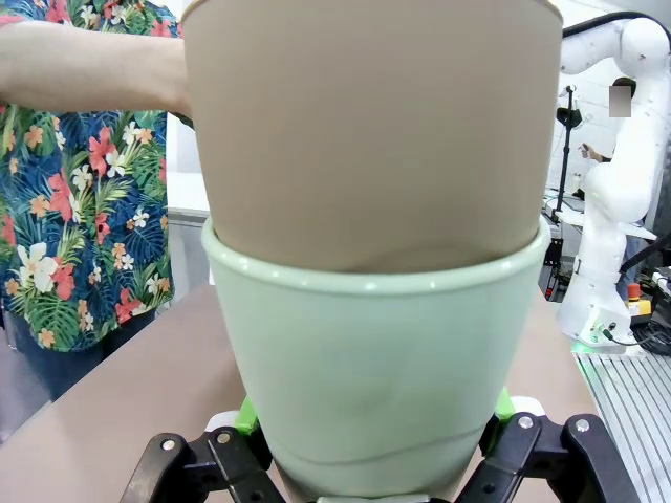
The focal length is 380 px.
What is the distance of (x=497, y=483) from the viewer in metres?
0.068

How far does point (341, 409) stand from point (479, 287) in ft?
0.121

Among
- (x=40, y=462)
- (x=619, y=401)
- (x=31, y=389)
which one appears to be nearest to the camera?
(x=40, y=462)

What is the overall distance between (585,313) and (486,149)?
86.6 centimetres

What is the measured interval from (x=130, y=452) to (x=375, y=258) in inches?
13.74

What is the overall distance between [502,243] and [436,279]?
1.5cm

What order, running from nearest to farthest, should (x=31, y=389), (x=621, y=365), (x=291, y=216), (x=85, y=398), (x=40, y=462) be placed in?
(x=291, y=216)
(x=40, y=462)
(x=85, y=398)
(x=621, y=365)
(x=31, y=389)

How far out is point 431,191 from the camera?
0.057 meters

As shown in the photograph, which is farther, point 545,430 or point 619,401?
point 619,401

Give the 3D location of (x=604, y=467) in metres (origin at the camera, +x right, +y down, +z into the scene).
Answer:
(0.062, 0.048, 0.062)

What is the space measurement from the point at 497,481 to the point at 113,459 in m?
0.343

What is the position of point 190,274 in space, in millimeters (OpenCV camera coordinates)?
(-843, 94, 2083)

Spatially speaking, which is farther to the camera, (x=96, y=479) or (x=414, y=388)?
(x=96, y=479)

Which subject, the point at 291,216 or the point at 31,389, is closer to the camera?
the point at 291,216

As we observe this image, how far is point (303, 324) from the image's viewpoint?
6.5 cm

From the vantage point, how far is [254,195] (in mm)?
62

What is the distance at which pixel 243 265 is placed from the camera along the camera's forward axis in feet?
0.218

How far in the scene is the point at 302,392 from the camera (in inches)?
2.93

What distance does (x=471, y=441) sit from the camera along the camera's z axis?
0.090m

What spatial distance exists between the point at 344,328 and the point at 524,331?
55.5cm

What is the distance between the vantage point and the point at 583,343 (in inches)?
28.41

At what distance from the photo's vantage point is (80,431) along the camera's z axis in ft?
0.957

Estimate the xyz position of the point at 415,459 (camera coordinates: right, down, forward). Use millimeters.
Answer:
(19, 49, 82)
